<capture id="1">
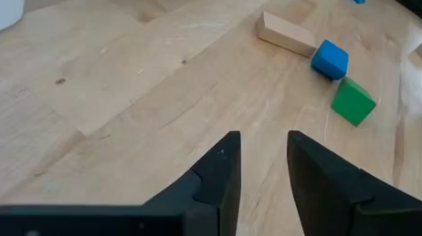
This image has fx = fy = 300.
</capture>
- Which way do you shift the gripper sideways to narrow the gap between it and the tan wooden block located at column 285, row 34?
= right
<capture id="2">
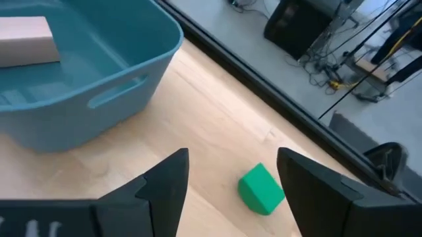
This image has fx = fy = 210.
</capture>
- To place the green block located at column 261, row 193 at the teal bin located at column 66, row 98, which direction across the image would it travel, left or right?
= left
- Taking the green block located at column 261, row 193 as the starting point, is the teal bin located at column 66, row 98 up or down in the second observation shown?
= up
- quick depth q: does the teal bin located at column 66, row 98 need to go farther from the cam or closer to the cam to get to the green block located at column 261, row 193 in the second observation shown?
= farther
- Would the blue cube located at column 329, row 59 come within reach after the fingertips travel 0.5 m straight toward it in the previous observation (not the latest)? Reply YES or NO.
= YES.
